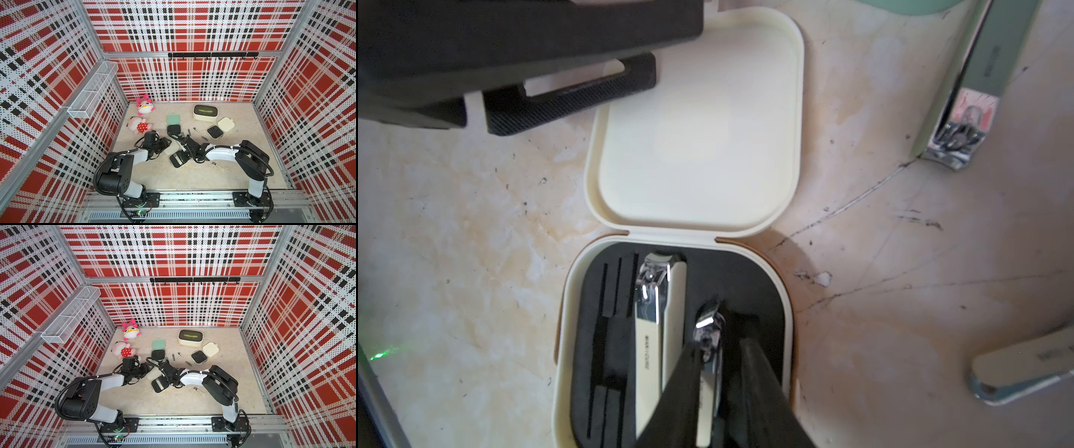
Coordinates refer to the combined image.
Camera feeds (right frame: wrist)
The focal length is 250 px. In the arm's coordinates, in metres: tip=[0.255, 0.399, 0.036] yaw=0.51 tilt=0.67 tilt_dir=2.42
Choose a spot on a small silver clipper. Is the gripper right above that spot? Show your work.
Small silver clipper: pixel (709, 329)
Spot straight below the gripper: (718, 361)
Gap right in the picture ≈ -0.004 m
Gap up in the picture ≈ 0.011 m
Picture right, in the arm's axes = (cos(yaw), sin(yaw)) = (cos(0.51), sin(0.51)) = (0.873, 0.488)
Picture up, in the arm's axes = (-sin(yaw), cos(yaw)) = (-0.488, 0.873)
Move = gap right × picture right + gap up × picture up = -0.004 × (0.873, 0.488) + 0.011 × (-0.488, 0.873) = (-0.009, 0.008) m
Goal = tip + move = (0.255, 0.399) + (-0.009, 0.008) = (0.246, 0.407) m
Distance to move = √((-0.009)² + 0.008²) = 0.012 m
Lined up (within 0.02 m)? 0.012 < 0.02, so yes
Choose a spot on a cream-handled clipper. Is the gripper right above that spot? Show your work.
Cream-handled clipper: pixel (655, 329)
Spot straight below the gripper: (718, 361)
Gap right in the picture ≈ -0.026 m
Gap up in the picture ≈ 0.010 m
Picture right, in the arm's axes = (cos(yaw), sin(yaw)) = (cos(0.51), sin(0.51)) = (0.873, 0.488)
Picture up, in the arm's axes = (-sin(yaw), cos(yaw)) = (-0.488, 0.873)
Move = gap right × picture right + gap up × picture up = -0.026 × (0.873, 0.488) + 0.010 × (-0.488, 0.873) = (-0.028, -0.004) m
Goal = tip + move = (0.255, 0.399) + (-0.028, -0.004) = (0.227, 0.395) m
Distance to move = √((-0.028)² + (-0.004)²) = 0.028 m
Lined up (within 0.02 m)? 0.028 ≥ 0.02, so no
